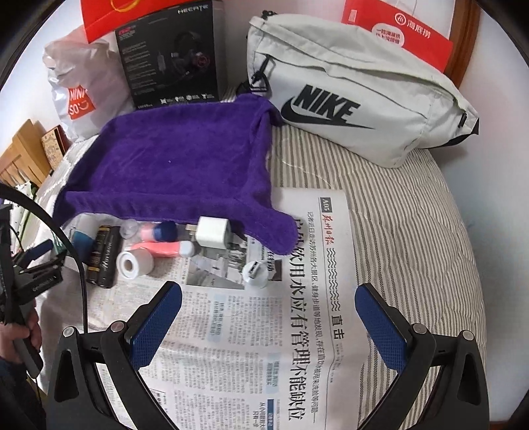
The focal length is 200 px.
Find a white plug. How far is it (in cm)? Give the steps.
Location: (255, 274)
Endpoints: (242, 275), (269, 273)
Size in pixels = sqrt((269 - 242)^2 + (275 - 273)^2) = 27 px
Real size: about 2.4 cm
Distance from the camera = focal length * real size / size in pixels = 200 * 2.4 / 27 = 17.8 cm
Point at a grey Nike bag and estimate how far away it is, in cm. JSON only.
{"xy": [357, 96], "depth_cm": 21.3}
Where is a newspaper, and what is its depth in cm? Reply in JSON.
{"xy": [264, 347], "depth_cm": 15.3}
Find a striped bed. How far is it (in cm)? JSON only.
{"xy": [413, 215], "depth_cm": 24.4}
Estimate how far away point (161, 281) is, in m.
0.186
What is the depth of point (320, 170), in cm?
27.1
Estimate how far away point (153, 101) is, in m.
0.338
